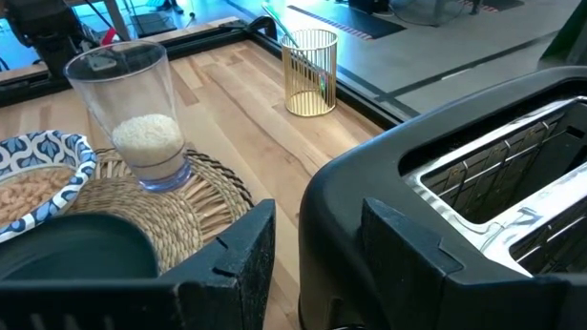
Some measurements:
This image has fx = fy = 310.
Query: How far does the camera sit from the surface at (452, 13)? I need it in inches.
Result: 96.4 inches.
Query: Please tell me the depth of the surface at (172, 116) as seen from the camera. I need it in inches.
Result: 11.2 inches.
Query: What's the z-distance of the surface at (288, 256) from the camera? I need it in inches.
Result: 9.8 inches.
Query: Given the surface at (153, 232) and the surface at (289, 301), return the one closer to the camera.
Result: The surface at (289, 301).
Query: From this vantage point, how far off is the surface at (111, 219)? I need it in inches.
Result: 10.6 inches.
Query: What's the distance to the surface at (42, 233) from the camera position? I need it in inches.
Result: 10.5 inches.
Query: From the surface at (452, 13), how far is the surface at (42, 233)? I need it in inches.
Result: 116.3 inches.
